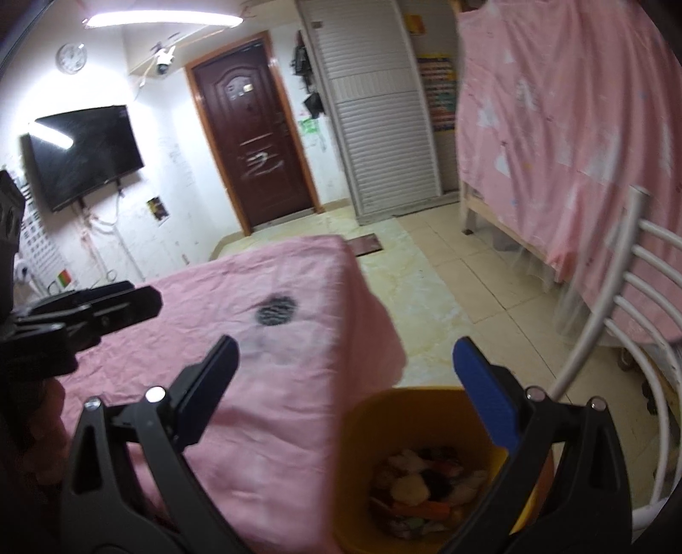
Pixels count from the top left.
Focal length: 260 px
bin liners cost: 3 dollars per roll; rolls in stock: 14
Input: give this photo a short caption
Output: gripper above a yellow bin at home
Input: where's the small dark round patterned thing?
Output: it's on the pink cloth covering the table.
Input: Estimate depth: the spot at <255, 212>. [feet]
Output: Approx. 8.5ft
Input: ok so the bin located at <367, 426> and the spot at <453, 62>, which one is further away from the camera in this shot
Output: The spot at <453, 62>
Input: How much further from the lens than the small dark mat located at <367, 245> is the brown door located at <256, 149> in feet?
Output: Approx. 1.5ft
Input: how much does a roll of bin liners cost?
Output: 3 dollars
Input: Could you estimate how far the spot at <240, 168> is from the camera in feet?
Output: Approx. 7.7ft
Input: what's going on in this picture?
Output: a gripper is held over a yellow bin with some stuff in it, beside a pink-covered table in a room with a dark door and a wall-mounted tv.
